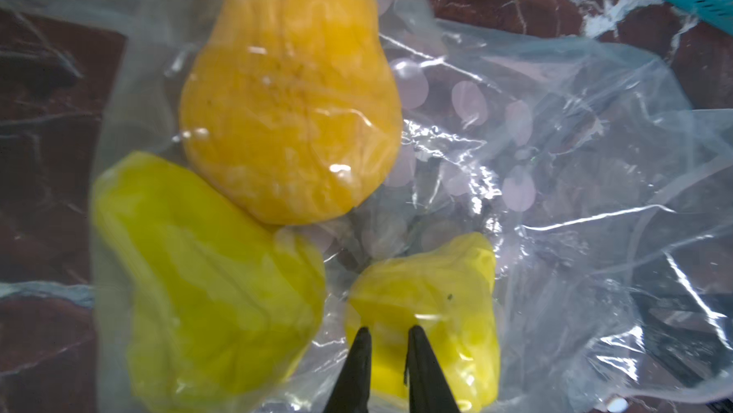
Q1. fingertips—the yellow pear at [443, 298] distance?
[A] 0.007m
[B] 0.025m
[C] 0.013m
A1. [B]

